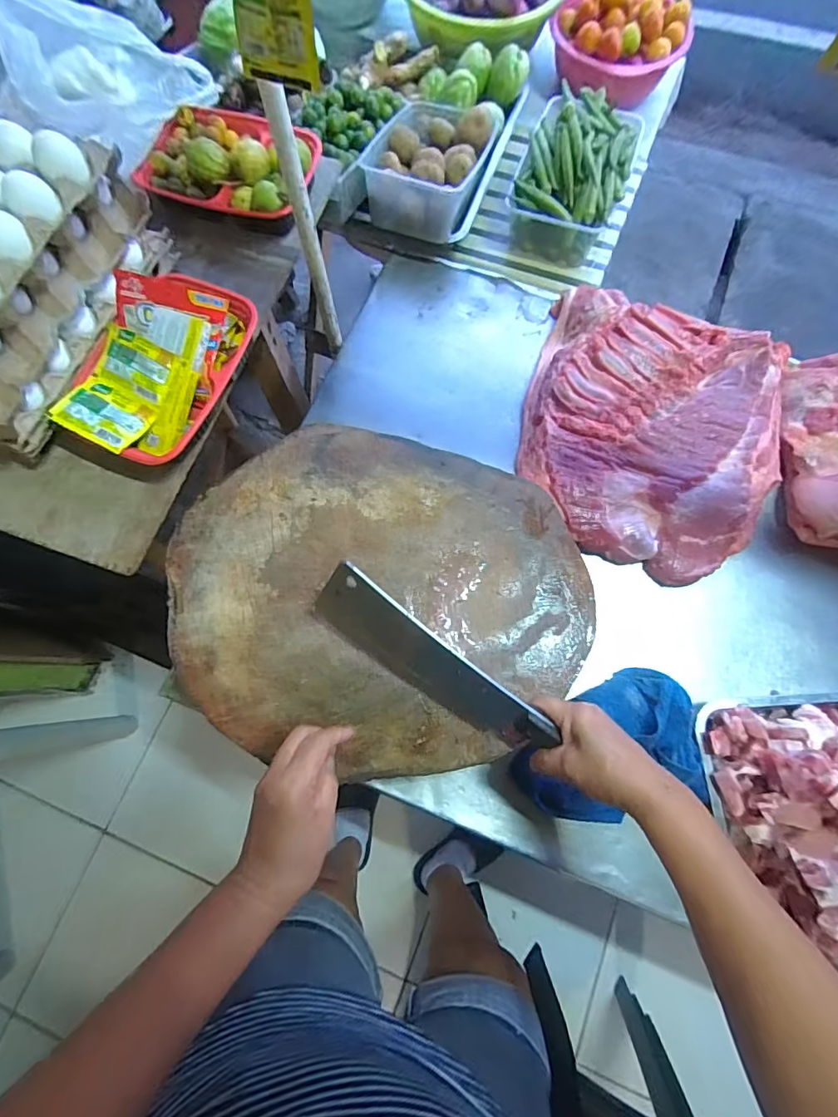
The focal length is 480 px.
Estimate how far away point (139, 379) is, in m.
0.48
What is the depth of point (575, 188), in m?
0.69
